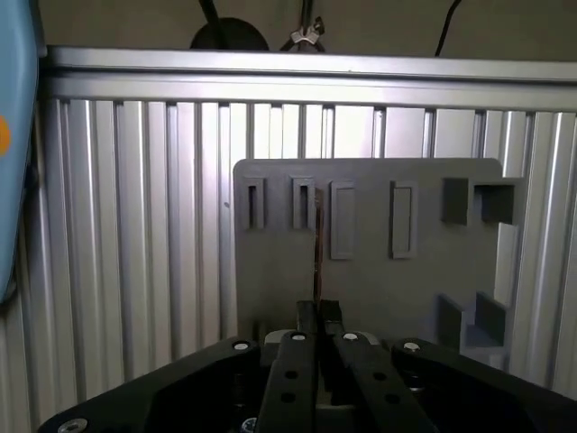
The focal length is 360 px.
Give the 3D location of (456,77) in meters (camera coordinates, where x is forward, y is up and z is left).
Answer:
(0.268, 0.109, -0.127)

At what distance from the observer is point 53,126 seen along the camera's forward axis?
266 millimetres

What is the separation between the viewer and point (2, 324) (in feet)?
0.935

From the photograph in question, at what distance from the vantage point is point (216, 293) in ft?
0.937

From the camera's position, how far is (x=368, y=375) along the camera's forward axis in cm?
9.1

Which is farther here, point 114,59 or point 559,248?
point 559,248

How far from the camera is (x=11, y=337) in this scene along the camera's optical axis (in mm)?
287

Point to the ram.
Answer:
(317, 262)

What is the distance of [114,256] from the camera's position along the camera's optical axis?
28.0 cm

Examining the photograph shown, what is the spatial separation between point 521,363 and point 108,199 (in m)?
0.363

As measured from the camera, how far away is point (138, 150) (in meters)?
0.271

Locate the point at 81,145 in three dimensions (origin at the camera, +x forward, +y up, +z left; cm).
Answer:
(26.9, 5.7, 15.8)

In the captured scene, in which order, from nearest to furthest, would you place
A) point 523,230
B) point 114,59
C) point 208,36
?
point 114,59, point 523,230, point 208,36

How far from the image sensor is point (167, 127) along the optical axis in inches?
10.62

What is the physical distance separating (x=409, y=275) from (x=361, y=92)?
0.479ft

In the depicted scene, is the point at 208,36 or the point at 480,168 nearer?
the point at 480,168

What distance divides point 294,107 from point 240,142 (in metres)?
0.049

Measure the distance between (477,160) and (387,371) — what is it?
23.1 centimetres
